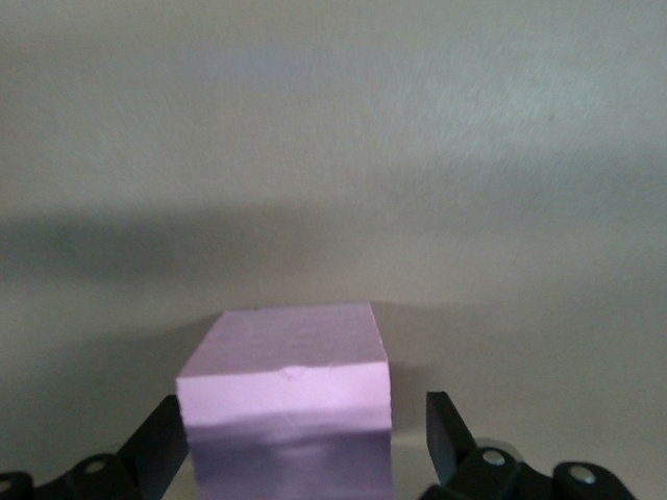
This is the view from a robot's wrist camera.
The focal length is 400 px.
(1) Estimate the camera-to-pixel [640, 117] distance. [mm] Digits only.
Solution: 166
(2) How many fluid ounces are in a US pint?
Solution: 16 fluid ounces
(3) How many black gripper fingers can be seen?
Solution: There are two black gripper fingers.
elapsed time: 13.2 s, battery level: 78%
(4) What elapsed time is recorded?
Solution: 13.2 s
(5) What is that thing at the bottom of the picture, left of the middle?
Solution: A pink block
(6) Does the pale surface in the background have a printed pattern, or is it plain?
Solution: Plain, no printed pattern
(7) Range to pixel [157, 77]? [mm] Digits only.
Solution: 158
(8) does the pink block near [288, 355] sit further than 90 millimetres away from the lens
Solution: Yes
